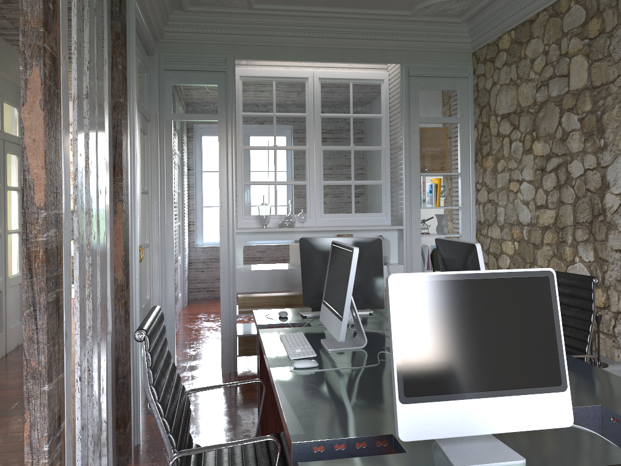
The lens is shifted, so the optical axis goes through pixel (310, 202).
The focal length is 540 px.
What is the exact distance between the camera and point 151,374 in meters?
1.66

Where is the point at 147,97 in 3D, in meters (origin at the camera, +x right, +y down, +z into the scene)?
(-1.28, -0.83, 4.21)

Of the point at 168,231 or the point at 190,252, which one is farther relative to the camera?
the point at 190,252

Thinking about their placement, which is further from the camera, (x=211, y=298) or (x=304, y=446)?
(x=211, y=298)

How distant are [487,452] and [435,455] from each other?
0.46 ft

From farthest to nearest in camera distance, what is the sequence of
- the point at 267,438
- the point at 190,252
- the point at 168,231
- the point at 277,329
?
the point at 190,252
the point at 168,231
the point at 277,329
the point at 267,438

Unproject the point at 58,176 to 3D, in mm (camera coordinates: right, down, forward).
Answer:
(-820, -87, 1748)

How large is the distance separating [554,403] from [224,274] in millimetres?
3415

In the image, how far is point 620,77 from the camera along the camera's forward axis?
3.11m

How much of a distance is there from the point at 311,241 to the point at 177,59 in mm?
2295

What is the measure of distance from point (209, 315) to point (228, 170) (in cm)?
304

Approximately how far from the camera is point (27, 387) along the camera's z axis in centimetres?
160

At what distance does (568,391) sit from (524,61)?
10.5 ft

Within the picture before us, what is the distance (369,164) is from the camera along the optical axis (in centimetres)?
513

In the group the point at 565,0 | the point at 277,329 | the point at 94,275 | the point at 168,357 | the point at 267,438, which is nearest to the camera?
the point at 267,438

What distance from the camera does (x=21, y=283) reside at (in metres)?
5.61

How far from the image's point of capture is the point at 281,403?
181 cm

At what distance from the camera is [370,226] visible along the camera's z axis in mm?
4867

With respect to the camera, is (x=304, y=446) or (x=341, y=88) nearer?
(x=304, y=446)

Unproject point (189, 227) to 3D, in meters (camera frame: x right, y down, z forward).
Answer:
(-1.84, 0.38, 8.18)

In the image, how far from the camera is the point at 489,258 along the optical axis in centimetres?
467

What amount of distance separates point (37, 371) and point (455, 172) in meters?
4.37

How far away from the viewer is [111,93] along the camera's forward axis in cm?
287
